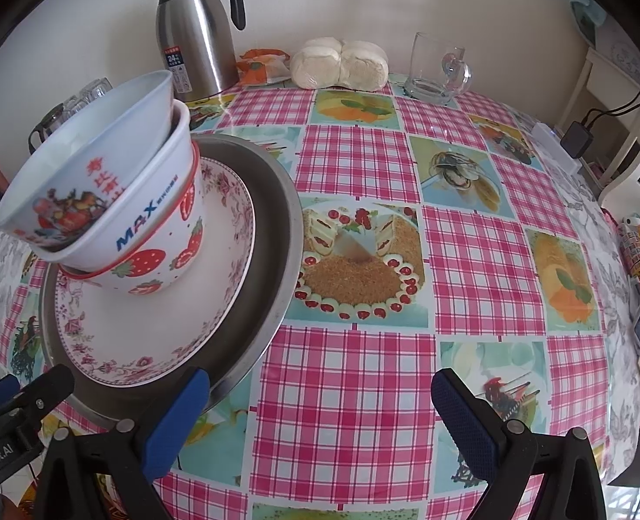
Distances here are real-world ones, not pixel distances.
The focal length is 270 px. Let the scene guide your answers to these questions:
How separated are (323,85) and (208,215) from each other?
304 mm

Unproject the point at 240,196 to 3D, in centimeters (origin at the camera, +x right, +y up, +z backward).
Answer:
(-5.4, 4.4, -17.3)

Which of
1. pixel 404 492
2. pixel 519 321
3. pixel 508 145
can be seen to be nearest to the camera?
pixel 404 492

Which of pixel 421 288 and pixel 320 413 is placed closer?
pixel 320 413

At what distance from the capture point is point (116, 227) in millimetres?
88

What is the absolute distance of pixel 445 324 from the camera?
0.182 metres

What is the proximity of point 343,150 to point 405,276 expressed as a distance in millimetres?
159

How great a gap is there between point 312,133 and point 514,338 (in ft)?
0.985

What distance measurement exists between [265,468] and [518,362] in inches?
8.25

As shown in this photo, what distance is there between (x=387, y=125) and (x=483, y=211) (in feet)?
0.530

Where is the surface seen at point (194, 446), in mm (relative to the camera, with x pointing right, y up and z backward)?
(-87, -125, -135)

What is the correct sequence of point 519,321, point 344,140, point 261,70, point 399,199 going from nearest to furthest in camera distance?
point 519,321, point 399,199, point 344,140, point 261,70

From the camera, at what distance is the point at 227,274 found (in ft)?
0.533

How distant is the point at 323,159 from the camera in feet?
0.887

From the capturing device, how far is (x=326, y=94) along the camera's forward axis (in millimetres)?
348

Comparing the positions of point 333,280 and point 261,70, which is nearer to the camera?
point 333,280

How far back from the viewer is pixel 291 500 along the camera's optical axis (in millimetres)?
120

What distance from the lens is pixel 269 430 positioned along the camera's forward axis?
146 millimetres

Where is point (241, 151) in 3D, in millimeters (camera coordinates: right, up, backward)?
(-60, 85, -189)

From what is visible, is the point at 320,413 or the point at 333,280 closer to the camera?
the point at 320,413

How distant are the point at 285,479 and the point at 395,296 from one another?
0.500 ft

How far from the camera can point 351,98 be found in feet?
1.122

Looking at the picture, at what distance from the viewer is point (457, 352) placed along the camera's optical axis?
0.171m
